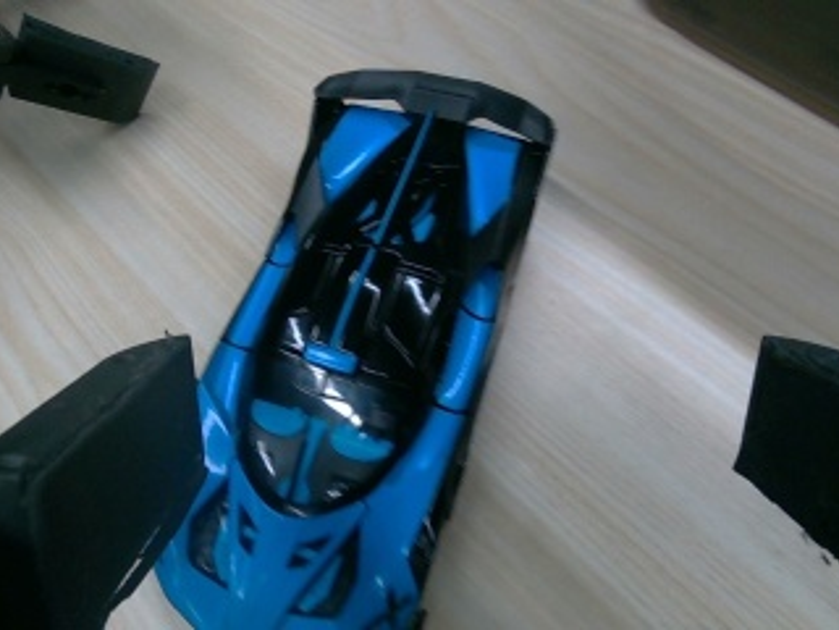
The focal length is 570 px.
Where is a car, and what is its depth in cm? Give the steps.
Pixel: (373, 355)
Edges: (228, 325), (481, 395)
Size in the image = √((481 − 228)² + (395 − 325)²) = 263 px
True size ≈ 6.4 cm
Distance from the camera = focal length × true size / size in the image = 570 × 6.4 / 263 = 13.9 cm
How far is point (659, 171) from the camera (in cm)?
18.5
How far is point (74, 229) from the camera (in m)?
0.184
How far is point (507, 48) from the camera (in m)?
0.212
